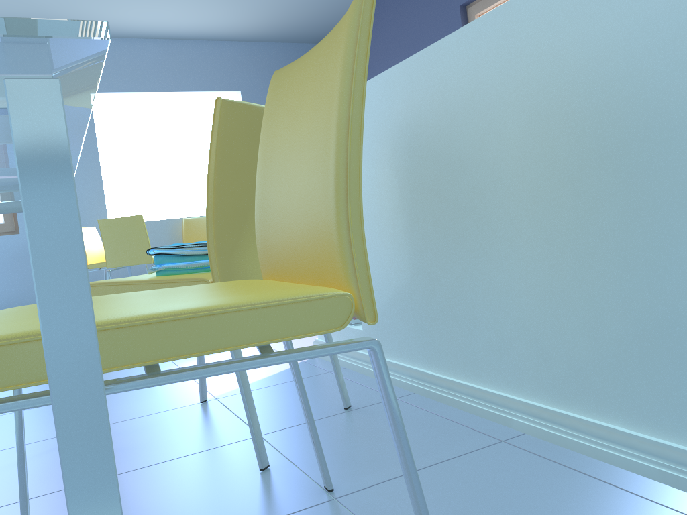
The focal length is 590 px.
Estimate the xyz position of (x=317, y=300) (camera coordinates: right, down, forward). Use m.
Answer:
(-0.03, 0.04, 0.61)

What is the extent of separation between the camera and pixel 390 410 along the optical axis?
2.14 feet

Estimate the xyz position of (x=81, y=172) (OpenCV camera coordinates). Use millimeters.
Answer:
(-2466, -799, 5601)

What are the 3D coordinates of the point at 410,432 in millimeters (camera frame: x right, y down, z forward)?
(138, 360, 1227)

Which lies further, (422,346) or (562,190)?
(422,346)

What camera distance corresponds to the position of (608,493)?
0.88m

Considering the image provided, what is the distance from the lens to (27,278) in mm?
5398

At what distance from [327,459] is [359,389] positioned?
45cm

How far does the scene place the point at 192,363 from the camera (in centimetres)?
221

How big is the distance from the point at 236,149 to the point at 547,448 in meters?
0.79

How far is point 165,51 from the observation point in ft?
19.5

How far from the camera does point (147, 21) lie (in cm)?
542

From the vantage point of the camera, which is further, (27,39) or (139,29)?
(139,29)

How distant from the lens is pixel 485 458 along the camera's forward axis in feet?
3.46

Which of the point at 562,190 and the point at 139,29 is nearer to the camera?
the point at 562,190

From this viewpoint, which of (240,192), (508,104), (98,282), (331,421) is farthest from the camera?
(331,421)

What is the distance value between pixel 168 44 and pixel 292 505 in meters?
5.84

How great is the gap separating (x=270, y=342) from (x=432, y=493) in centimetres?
51

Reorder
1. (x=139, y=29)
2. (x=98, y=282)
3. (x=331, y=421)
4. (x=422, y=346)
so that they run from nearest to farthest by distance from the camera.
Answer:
(x=98, y=282) → (x=331, y=421) → (x=422, y=346) → (x=139, y=29)

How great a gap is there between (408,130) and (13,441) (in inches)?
49.0

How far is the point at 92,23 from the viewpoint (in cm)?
38

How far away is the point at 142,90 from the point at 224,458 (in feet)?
17.6

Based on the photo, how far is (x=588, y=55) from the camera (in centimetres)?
92
